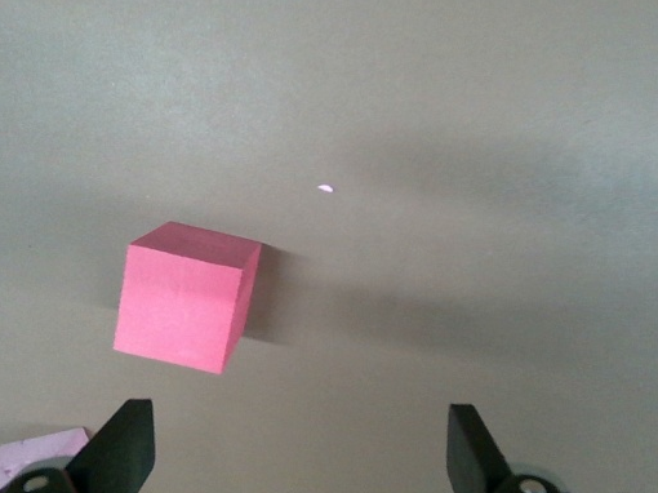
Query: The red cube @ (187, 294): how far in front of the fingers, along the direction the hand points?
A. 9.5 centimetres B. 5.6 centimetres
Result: A
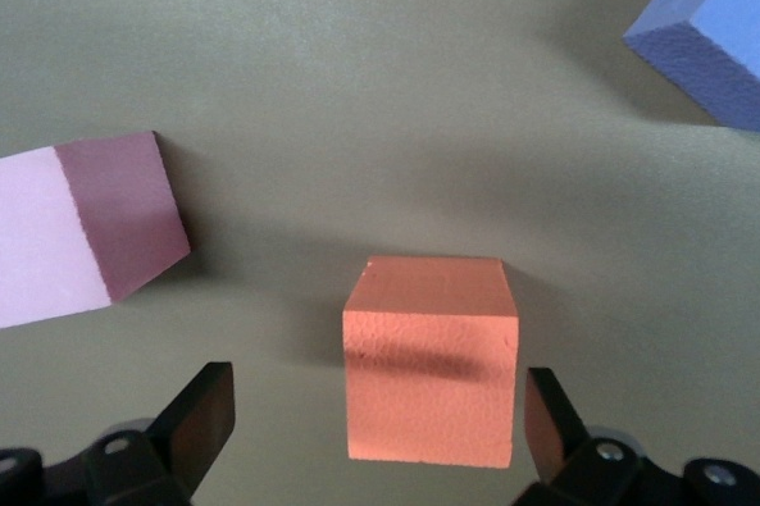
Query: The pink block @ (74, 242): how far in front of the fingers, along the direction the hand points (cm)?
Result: 1.1 centimetres.
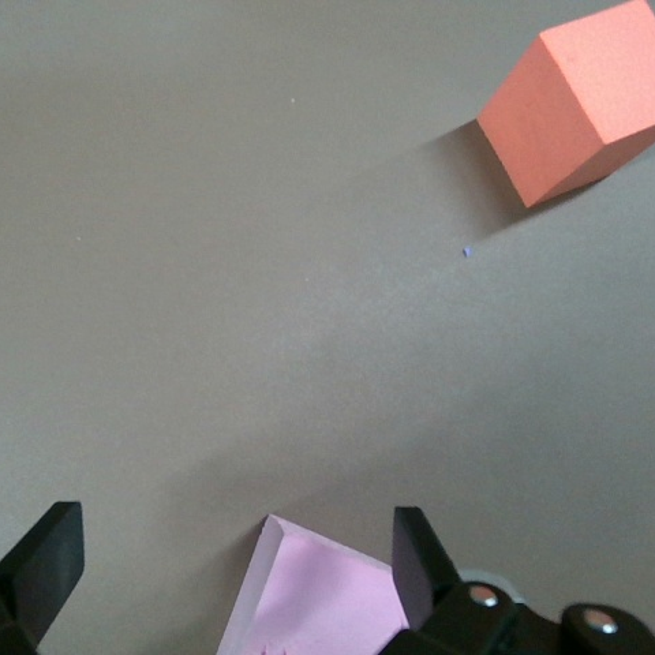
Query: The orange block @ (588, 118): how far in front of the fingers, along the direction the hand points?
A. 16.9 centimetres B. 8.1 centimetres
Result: B
